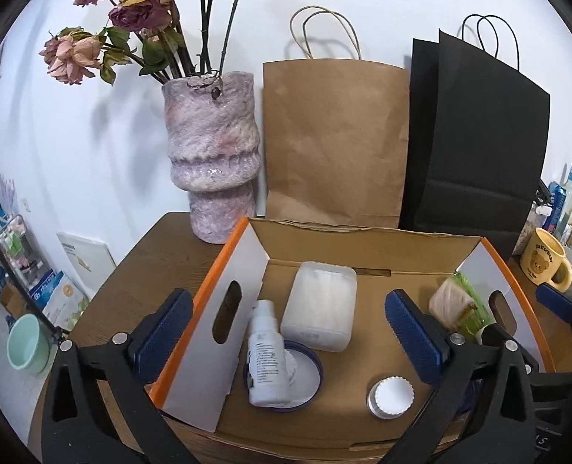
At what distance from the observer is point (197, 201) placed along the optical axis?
0.983 ft

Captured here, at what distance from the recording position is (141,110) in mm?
328

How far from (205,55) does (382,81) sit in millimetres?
214

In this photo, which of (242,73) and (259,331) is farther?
(242,73)

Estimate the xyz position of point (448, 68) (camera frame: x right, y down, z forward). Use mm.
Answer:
(188, -187, 159)

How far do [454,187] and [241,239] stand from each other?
0.274m

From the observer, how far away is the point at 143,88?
0.304 metres

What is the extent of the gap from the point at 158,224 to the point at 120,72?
1.106ft

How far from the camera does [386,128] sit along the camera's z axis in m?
0.252

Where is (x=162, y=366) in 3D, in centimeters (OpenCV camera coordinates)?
(-4.7, 5.2, 6.7)

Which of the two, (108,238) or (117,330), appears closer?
(117,330)

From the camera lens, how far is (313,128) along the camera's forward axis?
27.5 cm

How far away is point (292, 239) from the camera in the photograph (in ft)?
0.893

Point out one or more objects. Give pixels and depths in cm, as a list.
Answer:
- frosted plastic case [319,303]: 19.9 cm
- scalloped white cap [390,397]: 13.3 cm
- brown paper bag [334,144]: 27.6 cm
- white bottle [266,358]: 14.6 cm
- brown counter [149,270]: 28.1 cm
- mottled pink vase [214,155]: 24.3 cm

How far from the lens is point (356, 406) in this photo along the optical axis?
0.473ft

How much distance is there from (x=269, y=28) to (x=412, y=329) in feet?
1.270

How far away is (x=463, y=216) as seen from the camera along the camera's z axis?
25.0 cm

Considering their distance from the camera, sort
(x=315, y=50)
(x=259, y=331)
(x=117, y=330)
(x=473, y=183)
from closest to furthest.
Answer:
(x=259, y=331)
(x=117, y=330)
(x=473, y=183)
(x=315, y=50)
